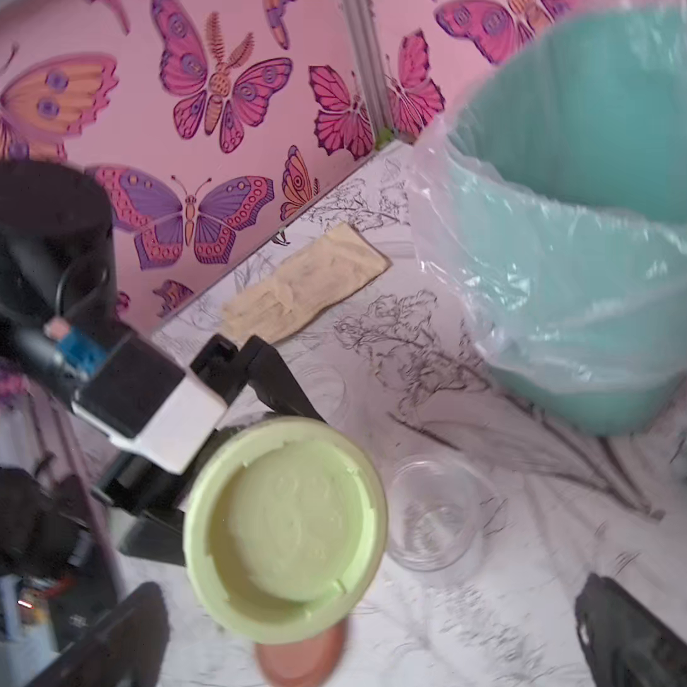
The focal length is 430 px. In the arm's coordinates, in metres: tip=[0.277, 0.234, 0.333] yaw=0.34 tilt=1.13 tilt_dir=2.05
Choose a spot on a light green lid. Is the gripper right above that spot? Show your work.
Light green lid: at (289, 509)
Where the gripper would land: (486, 681)
Offset right in the picture ≈ -0.055 m
Offset up in the picture ≈ 0.046 m
Picture right, in the arm's axes = (cos(yaw), sin(yaw)) = (cos(0.34), sin(0.34)) = (0.943, 0.333)
Picture up, in the arm's axes = (-sin(yaw), cos(yaw)) = (-0.333, 0.943)
Move = offset right * picture right + offset up * picture up = -0.055 * (0.943, 0.333) + 0.046 * (-0.333, 0.943) = (-0.067, 0.025) m
Target = tip + move = (0.277, 0.234) + (-0.067, 0.025) = (0.210, 0.259) m
Length of the move = sqrt((-0.067)^2 + 0.025^2) = 0.072 m
Lined up (within 0.02 m)? 0.072 >= 0.02, so no
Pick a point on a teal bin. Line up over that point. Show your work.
Teal bin: at (625, 186)
Where the gripper would land: (486, 681)
Offset right in the picture ≈ 0.196 m
Offset up in the picture ≈ 0.358 m
Picture right, in the arm's axes = (cos(yaw), sin(yaw)) = (cos(0.34), sin(0.34)) = (0.943, 0.333)
Picture up, in the arm's axes = (-sin(yaw), cos(yaw)) = (-0.333, 0.943)
Move = offset right * picture right + offset up * picture up = 0.196 * (0.943, 0.333) + 0.358 * (-0.333, 0.943) = (0.066, 0.403) m
Target = tip + move = (0.277, 0.234) + (0.066, 0.403) = (0.343, 0.637) m
Length of the move = sqrt(0.066^2 + 0.403^2) = 0.408 m
Lined up to begin with (within 0.02 m)? 0.408 >= 0.02, so no
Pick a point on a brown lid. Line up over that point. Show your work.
Brown lid: at (297, 667)
Where the gripper would land: (486, 681)
Offset right in the picture ≈ -0.157 m
Offset up in the picture ≈ 0.010 m
Picture right, in the arm's axes = (cos(yaw), sin(yaw)) = (cos(0.34), sin(0.34)) = (0.943, 0.333)
Picture up, in the arm's axes = (-sin(yaw), cos(yaw)) = (-0.333, 0.943)
Move = offset right * picture right + offset up * picture up = -0.157 * (0.943, 0.333) + 0.010 * (-0.333, 0.943) = (-0.151, -0.043) m
Target = tip + move = (0.277, 0.234) + (-0.151, -0.043) = (0.126, 0.191) m
Length of the move = sqrt((-0.151)^2 + (-0.043)^2) = 0.157 m
Lined up to begin with (within 0.02 m)? 0.157 >= 0.02, so no
